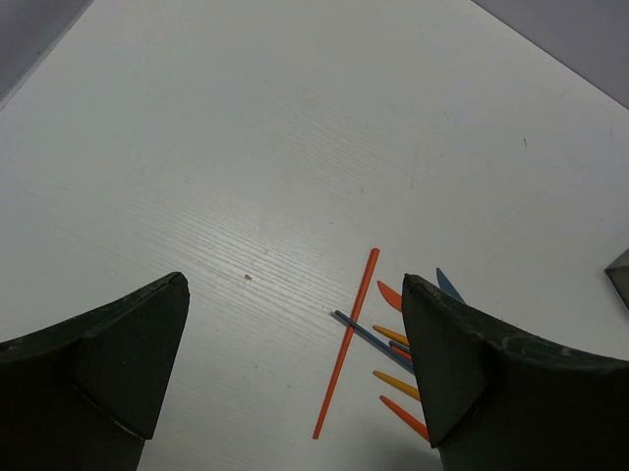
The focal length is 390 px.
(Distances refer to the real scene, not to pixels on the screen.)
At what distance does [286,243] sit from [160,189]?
0.414 ft

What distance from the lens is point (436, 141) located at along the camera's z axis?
0.46 metres

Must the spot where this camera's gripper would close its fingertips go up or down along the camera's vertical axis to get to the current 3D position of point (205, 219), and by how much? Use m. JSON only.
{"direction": "up", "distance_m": 0.035}

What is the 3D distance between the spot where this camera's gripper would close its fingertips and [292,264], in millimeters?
222

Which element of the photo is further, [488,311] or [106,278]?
[488,311]

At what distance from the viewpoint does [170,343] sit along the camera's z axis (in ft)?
0.43

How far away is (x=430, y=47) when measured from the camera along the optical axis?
49.6cm

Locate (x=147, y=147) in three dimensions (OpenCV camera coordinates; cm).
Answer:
(-14.8, -8.5, 35.7)

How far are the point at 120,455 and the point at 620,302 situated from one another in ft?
1.97

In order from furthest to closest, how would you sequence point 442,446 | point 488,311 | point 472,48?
1. point 472,48
2. point 488,311
3. point 442,446

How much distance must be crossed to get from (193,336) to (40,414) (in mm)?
270

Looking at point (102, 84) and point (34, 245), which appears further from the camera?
point (102, 84)

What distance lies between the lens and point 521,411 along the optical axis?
0.215ft

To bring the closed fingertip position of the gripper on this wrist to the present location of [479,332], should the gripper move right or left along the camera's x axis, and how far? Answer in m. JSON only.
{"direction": "right", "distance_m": 0.044}

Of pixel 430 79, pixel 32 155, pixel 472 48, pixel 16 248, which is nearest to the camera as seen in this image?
pixel 16 248

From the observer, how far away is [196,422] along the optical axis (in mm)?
315

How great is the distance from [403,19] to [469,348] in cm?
51.9

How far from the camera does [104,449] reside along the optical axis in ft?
0.30

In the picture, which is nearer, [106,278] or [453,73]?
[106,278]

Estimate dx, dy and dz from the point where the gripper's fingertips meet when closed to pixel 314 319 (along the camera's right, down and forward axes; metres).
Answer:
(0.013, 0.059, 0.215)

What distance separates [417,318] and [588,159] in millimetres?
562

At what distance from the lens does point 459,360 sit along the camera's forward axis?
9.1cm

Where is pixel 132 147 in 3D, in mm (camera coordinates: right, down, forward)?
(-160, -84, 352)

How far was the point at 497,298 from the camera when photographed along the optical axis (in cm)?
43.4

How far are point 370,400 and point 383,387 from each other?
1.9 cm

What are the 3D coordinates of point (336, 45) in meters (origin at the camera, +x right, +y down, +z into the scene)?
(0.035, -0.228, 0.451)

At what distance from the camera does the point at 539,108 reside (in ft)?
1.74
